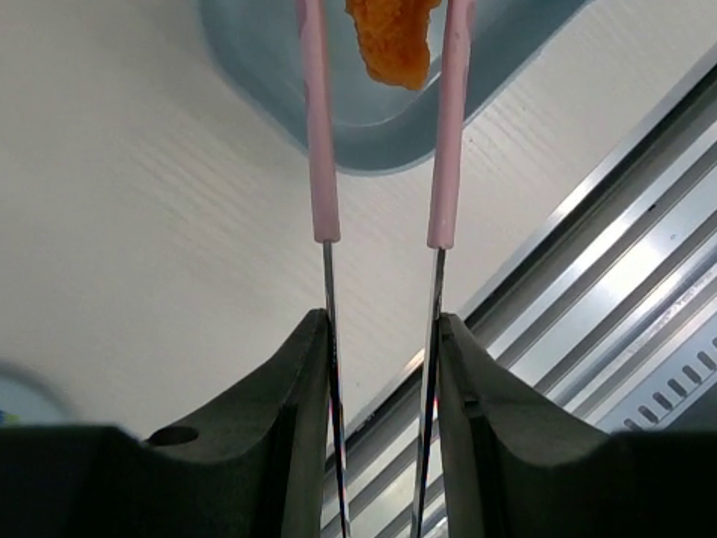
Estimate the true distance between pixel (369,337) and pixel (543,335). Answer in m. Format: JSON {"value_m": 0.090}
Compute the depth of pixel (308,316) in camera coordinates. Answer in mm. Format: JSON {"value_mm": 139}
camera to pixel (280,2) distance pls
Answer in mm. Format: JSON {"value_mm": 215}
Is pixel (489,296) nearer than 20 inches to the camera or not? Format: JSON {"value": true}
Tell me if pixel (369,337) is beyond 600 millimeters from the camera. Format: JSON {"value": false}
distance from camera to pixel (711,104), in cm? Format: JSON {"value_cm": 25.9}
